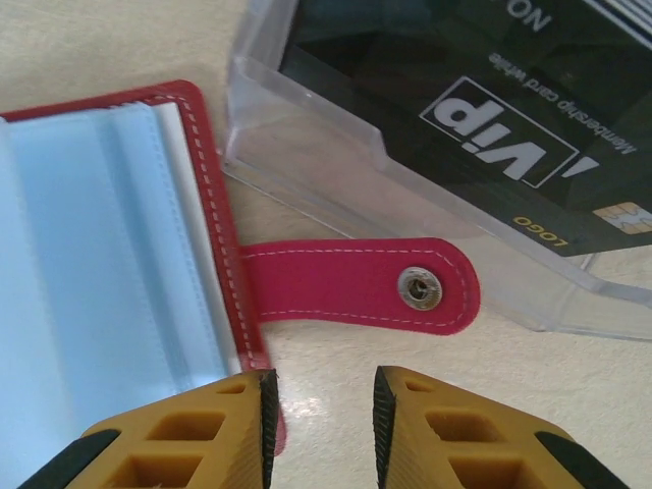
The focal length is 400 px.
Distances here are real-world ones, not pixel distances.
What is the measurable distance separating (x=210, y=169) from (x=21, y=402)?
0.261 feet

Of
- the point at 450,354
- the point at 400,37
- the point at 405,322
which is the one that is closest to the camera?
the point at 400,37

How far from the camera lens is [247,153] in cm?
10.1

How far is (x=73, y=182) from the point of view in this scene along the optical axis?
0.092 m

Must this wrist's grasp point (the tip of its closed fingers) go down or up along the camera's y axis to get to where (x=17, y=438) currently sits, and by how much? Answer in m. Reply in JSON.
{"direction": "down", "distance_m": 0.019}

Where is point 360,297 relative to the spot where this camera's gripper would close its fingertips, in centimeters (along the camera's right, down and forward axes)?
(0.8, -2.1, 0.1)

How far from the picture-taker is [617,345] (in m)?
0.124

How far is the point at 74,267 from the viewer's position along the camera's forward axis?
0.096m

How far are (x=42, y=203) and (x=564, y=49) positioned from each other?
10.6 centimetres

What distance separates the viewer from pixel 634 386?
128 millimetres

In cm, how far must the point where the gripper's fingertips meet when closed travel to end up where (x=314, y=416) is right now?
3.1

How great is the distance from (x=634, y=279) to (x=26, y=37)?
17.4 cm

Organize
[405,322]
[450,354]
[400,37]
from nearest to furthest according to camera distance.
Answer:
[400,37] < [405,322] < [450,354]

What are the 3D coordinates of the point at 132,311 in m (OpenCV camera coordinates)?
(-0.048, 0.017, 0.100)

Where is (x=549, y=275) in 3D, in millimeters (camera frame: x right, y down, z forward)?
(66, 10, 116)

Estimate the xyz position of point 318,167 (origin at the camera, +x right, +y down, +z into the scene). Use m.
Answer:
(-0.001, -0.019, 0.103)

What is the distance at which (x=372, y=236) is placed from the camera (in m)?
0.108

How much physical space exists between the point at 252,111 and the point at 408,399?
0.243 feet

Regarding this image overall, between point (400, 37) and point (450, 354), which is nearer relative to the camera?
point (400, 37)

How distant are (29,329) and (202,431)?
5.8 centimetres

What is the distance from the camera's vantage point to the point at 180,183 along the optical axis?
97 millimetres

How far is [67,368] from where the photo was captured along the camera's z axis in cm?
10.2

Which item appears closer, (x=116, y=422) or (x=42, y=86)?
(x=116, y=422)

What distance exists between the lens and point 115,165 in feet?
0.304

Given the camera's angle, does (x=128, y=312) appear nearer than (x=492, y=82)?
No

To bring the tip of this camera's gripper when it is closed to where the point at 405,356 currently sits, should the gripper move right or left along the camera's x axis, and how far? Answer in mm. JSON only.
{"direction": "right", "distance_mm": 23}
